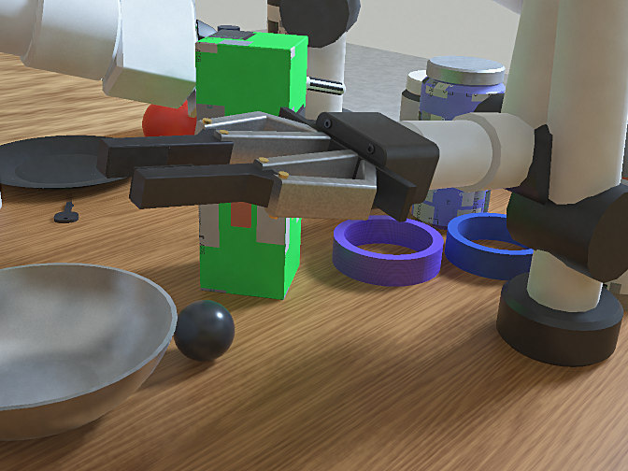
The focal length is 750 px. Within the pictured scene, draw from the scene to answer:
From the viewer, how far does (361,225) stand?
2.176 ft

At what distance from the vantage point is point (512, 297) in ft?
1.689

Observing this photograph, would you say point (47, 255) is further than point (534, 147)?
Yes

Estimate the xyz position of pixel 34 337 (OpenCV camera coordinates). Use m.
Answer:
(-0.181, 0.066, 0.490)

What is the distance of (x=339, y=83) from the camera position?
0.672m

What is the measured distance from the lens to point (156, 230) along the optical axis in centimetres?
68.3

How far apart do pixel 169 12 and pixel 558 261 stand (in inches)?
13.55

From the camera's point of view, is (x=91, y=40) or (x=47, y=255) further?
(x=47, y=255)

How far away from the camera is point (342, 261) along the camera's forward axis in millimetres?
614

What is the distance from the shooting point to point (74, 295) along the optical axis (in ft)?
1.647

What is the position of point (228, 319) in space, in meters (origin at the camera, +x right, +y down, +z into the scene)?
(-0.055, 0.054, 0.481)

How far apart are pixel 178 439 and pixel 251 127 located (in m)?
0.178

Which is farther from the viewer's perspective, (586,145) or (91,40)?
(91,40)

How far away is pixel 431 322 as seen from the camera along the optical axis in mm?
548

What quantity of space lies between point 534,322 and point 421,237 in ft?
0.584

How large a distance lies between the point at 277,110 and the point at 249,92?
2.2 cm

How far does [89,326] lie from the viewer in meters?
0.495
